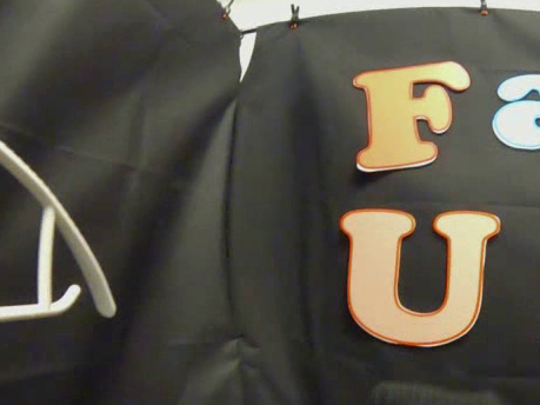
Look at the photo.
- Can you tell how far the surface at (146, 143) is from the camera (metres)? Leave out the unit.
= 0.753
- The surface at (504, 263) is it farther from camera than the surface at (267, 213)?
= no
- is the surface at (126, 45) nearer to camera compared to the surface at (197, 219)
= yes
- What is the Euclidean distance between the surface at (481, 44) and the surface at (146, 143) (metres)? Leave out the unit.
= 0.891
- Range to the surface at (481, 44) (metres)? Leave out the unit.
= 0.838
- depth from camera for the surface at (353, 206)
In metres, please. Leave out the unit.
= 0.886
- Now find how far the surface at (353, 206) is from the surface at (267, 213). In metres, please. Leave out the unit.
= 0.212
